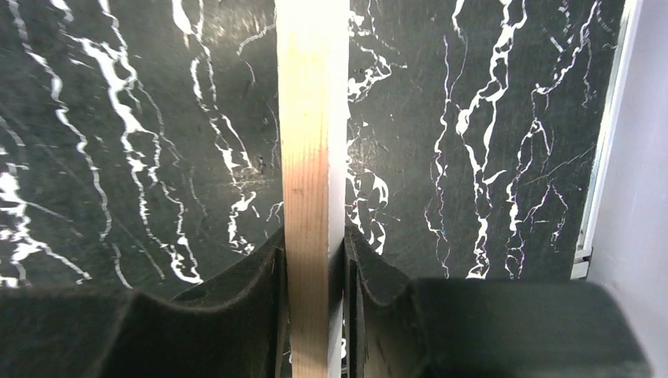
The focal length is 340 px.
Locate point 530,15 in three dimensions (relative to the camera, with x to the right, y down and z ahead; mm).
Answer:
(154, -139, 265)

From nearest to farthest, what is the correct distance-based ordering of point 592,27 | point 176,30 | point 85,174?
point 176,30 < point 85,174 < point 592,27

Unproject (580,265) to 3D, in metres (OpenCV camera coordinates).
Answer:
(0.290, 0.086, 0.399)

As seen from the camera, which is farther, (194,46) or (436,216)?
(436,216)

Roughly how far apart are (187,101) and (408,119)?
0.168 metres

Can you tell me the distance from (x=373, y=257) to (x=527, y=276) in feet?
1.100

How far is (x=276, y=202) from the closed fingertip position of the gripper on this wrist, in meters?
0.137

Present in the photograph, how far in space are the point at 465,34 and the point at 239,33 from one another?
0.555 ft

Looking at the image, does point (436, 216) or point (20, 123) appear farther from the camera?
point (436, 216)

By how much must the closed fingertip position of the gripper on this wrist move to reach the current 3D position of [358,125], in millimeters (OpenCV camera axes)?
(26, -70, 120)

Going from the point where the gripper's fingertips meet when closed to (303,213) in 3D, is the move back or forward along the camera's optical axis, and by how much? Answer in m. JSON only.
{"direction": "back", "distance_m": 0.044}

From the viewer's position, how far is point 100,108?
0.231 meters

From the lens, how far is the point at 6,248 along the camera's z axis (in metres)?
0.251

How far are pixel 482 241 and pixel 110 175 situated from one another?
328 millimetres

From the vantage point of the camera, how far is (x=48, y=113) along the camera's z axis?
22.6 cm

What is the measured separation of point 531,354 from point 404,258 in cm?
30.4

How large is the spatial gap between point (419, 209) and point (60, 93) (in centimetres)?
28.3

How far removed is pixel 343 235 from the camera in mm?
127

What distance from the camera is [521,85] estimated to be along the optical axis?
285 mm

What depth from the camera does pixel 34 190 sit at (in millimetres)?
241

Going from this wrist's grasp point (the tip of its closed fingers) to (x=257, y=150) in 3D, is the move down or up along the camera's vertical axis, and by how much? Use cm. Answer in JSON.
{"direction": "up", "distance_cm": 5.0}

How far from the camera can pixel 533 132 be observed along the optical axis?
11.96 inches

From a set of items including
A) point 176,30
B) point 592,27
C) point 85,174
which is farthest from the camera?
point 592,27

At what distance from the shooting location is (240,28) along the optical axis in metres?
0.230

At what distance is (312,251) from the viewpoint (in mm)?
111

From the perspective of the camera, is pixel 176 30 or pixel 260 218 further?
pixel 260 218

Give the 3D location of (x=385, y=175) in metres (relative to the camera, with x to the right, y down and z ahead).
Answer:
(0.043, -0.015, 0.290)
